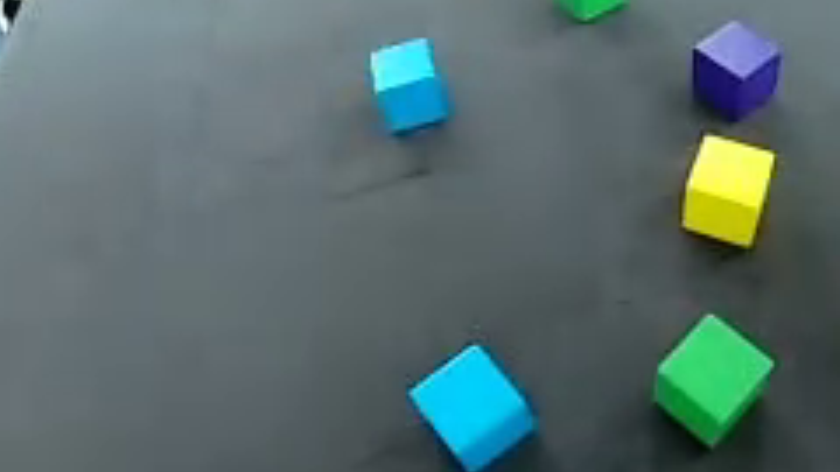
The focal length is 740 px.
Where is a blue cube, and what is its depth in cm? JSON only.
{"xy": [477, 410], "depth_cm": 25.4}
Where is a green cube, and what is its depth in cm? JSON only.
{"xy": [719, 368], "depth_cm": 24.3}
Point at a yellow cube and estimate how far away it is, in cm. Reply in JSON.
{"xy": [726, 190], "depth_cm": 27.8}
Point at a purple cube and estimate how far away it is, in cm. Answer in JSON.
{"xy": [733, 68], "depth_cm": 30.8}
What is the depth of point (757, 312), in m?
0.281
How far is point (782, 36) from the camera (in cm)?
35.3
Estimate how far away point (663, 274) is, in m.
0.298
